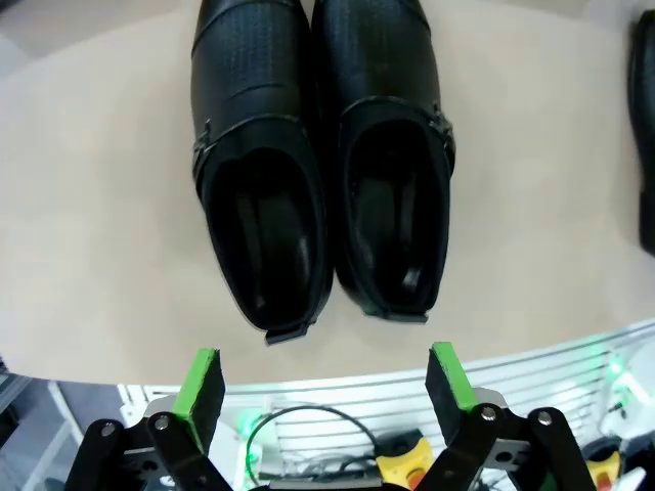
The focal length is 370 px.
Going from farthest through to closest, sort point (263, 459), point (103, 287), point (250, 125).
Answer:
point (263, 459), point (103, 287), point (250, 125)

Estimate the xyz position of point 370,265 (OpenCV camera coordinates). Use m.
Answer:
(0.024, 0.008, 0.200)

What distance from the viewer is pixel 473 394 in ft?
0.361

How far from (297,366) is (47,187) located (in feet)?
0.919

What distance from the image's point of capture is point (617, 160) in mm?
282

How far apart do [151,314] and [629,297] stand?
0.507 meters

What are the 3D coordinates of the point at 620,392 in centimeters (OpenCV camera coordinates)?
(54.3, 26.1, 49.4)

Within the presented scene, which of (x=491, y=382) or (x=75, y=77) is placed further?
(x=491, y=382)

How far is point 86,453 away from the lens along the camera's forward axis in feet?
0.279

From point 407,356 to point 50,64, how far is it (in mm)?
420

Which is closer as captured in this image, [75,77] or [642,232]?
[75,77]

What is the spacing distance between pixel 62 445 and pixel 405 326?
6.658ft

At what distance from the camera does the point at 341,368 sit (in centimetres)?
32.3

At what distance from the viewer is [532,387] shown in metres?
0.518

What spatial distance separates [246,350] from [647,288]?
0.459 metres

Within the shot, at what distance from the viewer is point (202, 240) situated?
285mm

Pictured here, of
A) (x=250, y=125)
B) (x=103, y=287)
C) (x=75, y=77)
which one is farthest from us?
(x=103, y=287)

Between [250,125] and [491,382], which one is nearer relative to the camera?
[250,125]

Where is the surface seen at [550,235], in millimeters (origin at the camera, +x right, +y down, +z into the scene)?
(206, -14, 299)

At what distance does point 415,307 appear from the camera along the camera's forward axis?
0.665ft

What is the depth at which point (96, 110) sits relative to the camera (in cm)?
24.9

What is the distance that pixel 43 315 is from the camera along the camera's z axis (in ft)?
0.969

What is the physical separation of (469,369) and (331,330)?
0.296 metres
